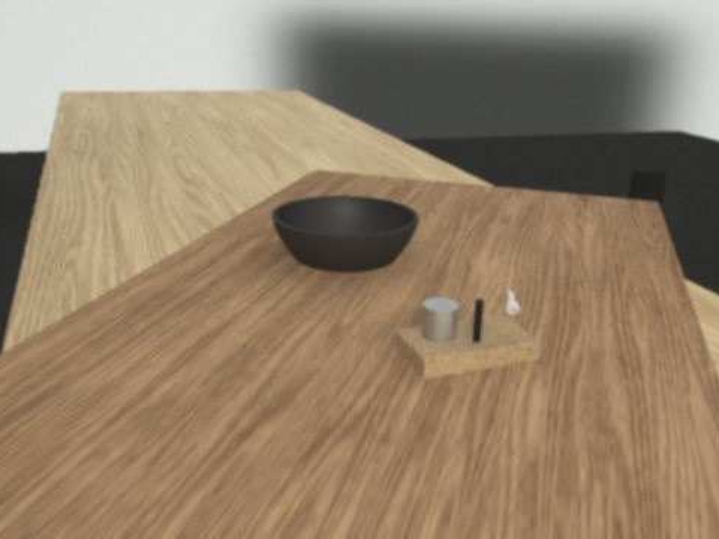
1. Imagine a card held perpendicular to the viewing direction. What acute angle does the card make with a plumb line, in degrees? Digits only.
20
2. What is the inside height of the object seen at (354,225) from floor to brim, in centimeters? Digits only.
3.2
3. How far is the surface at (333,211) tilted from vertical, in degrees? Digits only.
23
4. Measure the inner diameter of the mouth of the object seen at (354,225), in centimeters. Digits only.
11.7
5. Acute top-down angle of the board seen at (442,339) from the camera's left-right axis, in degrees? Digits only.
20
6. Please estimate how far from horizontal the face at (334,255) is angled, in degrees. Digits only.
63
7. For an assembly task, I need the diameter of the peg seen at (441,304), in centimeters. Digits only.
2.2
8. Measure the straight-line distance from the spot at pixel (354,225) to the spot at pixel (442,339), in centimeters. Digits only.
25.3
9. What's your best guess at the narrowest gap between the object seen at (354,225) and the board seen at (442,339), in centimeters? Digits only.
12.1
